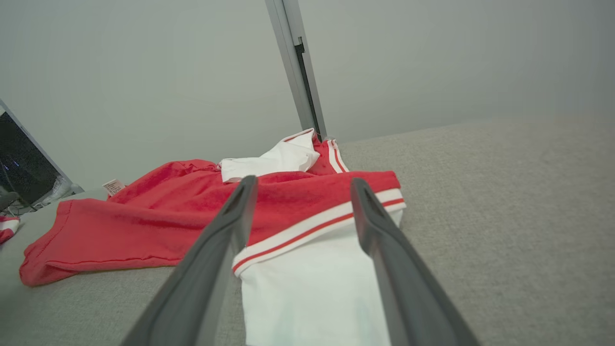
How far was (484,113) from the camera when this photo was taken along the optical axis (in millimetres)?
568

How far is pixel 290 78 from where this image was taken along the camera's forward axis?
1.948ft

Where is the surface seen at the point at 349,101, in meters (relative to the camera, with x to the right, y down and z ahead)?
(0.108, -0.177, 0.601)

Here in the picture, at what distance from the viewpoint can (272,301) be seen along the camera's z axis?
0.16 metres

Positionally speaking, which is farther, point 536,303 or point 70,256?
point 70,256

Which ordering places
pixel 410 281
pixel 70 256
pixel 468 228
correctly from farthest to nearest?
1. pixel 70 256
2. pixel 468 228
3. pixel 410 281

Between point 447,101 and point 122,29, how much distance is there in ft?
2.73

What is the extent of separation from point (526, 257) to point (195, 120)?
751mm

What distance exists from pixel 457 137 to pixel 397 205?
0.617 ft

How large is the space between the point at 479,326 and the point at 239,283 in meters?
0.16

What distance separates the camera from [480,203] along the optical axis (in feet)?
0.65

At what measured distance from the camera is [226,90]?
0.63 metres

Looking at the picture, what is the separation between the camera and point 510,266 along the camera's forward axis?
15.1cm

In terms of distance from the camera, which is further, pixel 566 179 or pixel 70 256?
pixel 70 256

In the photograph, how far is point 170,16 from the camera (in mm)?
547

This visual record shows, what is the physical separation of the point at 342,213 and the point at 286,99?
0.50 metres

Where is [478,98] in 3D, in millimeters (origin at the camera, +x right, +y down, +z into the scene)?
(408, -171, 551)

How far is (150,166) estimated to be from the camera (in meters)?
0.81

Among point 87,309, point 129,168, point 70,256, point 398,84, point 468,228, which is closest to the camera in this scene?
point 468,228

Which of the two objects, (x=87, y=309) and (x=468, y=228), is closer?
(x=468, y=228)

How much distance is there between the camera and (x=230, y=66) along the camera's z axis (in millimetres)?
595

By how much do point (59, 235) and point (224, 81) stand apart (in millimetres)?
474

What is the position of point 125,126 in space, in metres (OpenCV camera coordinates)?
(-0.579, -0.142, 0.739)
